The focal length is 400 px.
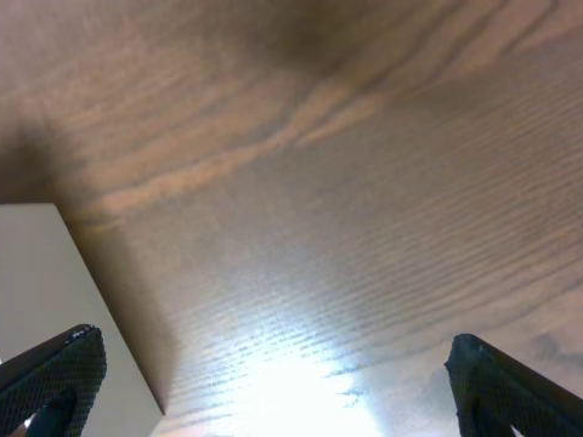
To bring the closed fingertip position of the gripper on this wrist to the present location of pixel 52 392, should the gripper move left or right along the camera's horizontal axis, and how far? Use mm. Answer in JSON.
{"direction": "left", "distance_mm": 42}

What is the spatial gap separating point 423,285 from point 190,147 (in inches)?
7.46

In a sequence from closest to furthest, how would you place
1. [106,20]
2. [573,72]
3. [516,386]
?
[516,386]
[573,72]
[106,20]

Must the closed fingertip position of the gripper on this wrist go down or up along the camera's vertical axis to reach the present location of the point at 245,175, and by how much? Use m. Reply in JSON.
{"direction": "up", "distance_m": 0.065}

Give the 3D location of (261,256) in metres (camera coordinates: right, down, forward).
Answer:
(-0.021, 0.027, 0.281)

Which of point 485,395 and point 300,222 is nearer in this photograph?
point 485,395

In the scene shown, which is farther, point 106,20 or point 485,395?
point 106,20

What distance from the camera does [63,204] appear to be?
0.29 m

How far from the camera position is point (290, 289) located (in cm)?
28.0

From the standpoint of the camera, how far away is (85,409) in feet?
0.28

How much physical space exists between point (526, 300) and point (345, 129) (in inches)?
6.53

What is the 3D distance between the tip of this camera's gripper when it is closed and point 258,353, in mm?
201

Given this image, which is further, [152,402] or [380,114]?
[152,402]

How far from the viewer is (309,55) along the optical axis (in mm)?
270

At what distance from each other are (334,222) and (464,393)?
18.8 centimetres

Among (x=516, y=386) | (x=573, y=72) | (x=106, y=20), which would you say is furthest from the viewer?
(x=106, y=20)

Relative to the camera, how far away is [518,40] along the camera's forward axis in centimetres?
25.9

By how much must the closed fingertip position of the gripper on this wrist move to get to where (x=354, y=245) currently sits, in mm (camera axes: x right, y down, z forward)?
(48, -16, 180)

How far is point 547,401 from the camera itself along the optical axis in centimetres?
6.6

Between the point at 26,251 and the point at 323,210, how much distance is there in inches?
7.70

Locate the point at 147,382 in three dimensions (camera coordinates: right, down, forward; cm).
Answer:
(-10.9, 12.5, 29.4)

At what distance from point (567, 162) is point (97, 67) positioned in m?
0.33

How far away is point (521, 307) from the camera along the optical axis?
26.8cm

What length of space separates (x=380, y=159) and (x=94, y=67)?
0.718 feet

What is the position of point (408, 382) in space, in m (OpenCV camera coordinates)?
(0.081, 0.114, 0.277)

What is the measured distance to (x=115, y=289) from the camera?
0.955ft

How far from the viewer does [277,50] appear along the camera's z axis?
10.70 inches
